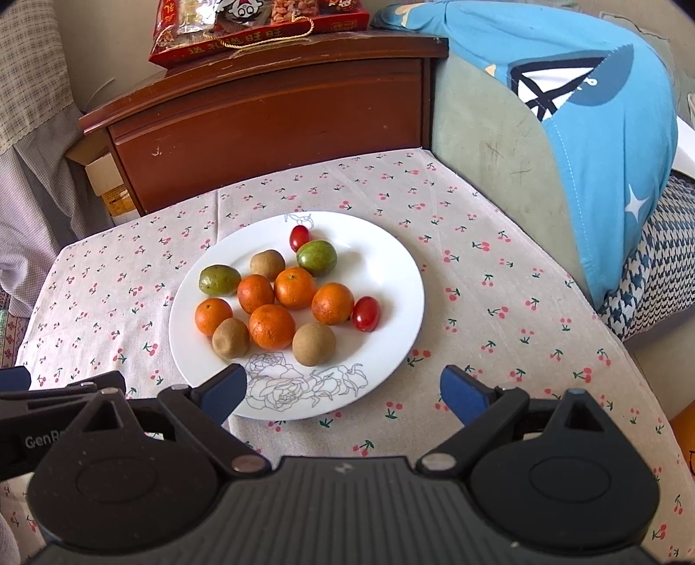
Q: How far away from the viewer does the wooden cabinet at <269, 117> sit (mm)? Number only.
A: 362
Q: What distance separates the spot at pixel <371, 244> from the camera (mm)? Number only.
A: 281
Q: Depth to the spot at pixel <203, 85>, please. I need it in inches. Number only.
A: 11.8
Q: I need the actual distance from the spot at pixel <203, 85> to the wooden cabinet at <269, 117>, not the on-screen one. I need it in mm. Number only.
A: 97
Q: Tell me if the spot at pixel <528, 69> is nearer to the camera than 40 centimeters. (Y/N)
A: Y
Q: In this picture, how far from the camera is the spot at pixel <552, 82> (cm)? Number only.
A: 17.6
